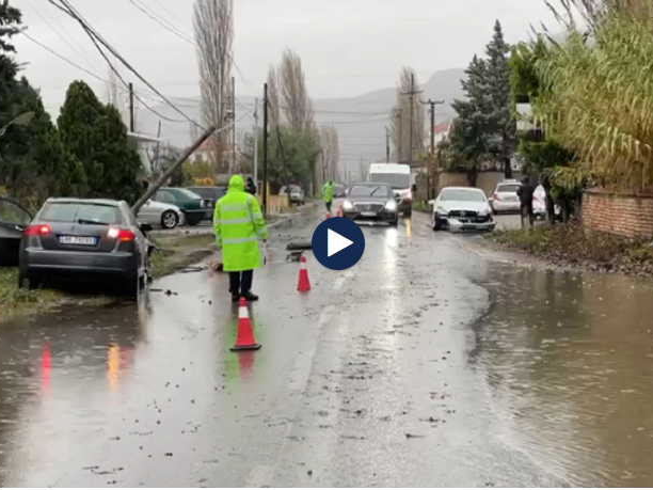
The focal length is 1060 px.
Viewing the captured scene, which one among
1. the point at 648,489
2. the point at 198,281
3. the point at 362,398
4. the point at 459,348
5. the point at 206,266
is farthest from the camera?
the point at 206,266

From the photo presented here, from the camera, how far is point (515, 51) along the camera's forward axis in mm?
29025

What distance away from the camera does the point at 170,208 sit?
3751 cm

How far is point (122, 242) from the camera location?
48.2ft

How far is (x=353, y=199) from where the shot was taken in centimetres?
3746

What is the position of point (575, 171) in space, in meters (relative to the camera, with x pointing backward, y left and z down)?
(-24.83, -5.84, -1.73)

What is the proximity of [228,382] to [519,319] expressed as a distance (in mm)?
4864

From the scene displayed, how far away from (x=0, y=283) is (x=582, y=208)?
1604 cm

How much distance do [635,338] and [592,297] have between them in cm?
401

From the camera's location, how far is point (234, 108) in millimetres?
64855

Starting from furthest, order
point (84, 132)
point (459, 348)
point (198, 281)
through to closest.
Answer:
point (84, 132), point (198, 281), point (459, 348)

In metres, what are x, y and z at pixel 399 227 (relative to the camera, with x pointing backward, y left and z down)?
(-36.90, -2.54, -0.59)

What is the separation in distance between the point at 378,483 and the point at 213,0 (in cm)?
5510

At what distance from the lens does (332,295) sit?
15.3m

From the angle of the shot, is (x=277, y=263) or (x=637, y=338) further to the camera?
(x=277, y=263)

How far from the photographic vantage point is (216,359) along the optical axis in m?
9.86

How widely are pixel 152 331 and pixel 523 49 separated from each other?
63.8 ft

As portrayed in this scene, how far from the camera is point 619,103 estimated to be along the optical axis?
20935 mm

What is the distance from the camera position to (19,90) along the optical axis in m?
27.7

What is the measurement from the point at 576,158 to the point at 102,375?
19860mm

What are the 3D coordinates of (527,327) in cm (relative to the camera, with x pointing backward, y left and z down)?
(-1183, -224, 92)

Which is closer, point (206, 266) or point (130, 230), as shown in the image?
point (130, 230)

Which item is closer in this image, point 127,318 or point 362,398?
point 362,398
